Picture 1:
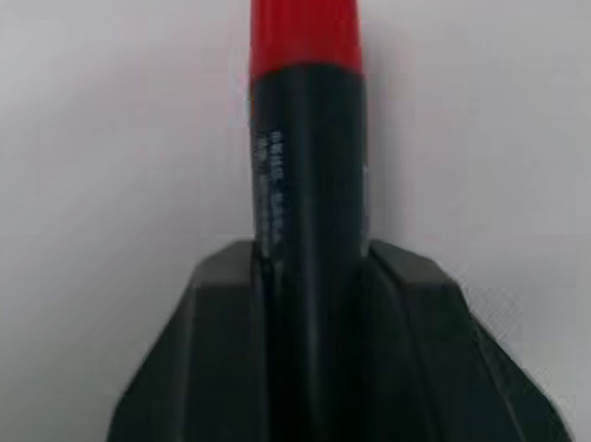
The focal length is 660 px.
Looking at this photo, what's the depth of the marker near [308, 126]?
8.8 centimeters.
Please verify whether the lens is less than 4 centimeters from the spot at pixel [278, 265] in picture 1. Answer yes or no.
No.
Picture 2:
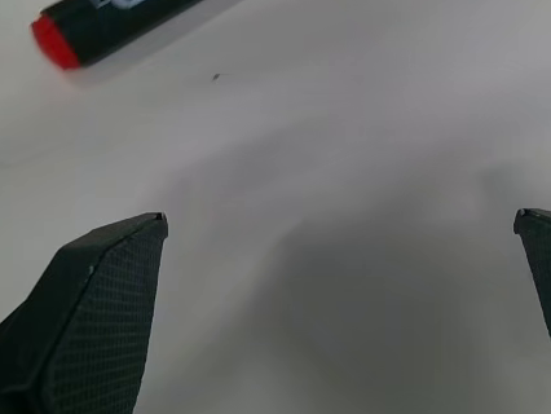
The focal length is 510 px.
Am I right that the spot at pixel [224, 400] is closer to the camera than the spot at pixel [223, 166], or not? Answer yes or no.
Yes.
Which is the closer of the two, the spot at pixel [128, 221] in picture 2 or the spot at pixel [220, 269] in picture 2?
The spot at pixel [128, 221] in picture 2.
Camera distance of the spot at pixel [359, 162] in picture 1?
9.0 centimeters.
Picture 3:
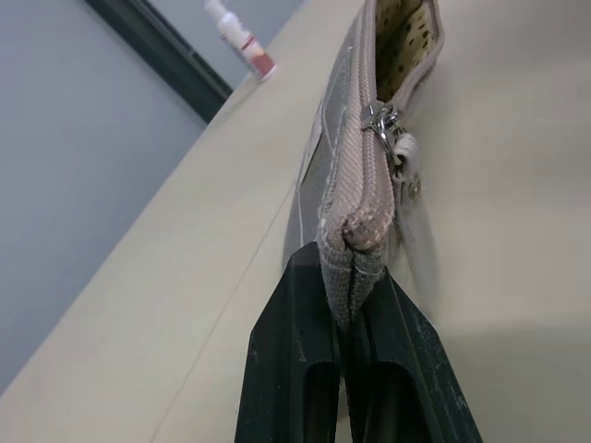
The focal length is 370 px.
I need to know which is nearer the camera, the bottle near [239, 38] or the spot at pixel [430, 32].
The spot at pixel [430, 32].
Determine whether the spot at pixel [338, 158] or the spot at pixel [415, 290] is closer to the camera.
The spot at pixel [338, 158].
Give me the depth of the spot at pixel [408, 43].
14.5 centimeters.
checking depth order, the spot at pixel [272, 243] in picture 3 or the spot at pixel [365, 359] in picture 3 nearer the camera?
The spot at pixel [365, 359] in picture 3.
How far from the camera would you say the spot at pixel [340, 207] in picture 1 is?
8.6 centimeters.
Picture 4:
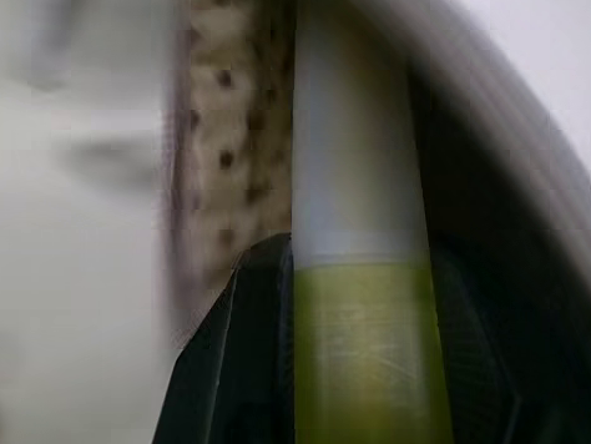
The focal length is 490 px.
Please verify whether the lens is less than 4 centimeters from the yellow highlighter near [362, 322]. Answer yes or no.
No.
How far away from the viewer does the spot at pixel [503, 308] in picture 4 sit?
6.8 centimeters.
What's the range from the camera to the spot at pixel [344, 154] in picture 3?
7.7 centimeters.
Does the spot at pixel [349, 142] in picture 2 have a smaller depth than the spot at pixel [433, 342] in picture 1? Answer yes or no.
No.
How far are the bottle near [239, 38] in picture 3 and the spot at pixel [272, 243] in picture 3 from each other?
42.6 centimeters.
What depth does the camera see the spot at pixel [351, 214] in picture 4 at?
8.4 centimeters.
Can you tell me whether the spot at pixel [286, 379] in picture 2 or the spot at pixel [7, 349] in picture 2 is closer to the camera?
The spot at pixel [7, 349] in picture 2.
